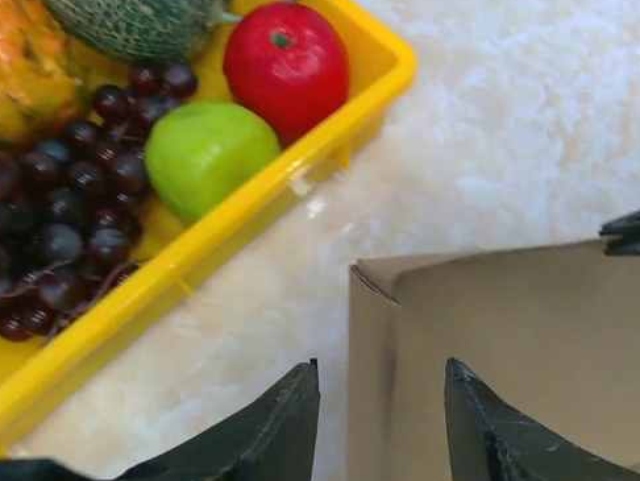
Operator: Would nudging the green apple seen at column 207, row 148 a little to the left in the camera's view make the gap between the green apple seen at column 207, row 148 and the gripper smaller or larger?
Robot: Larger
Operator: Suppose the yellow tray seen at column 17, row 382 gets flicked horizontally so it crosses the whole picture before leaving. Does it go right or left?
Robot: Right
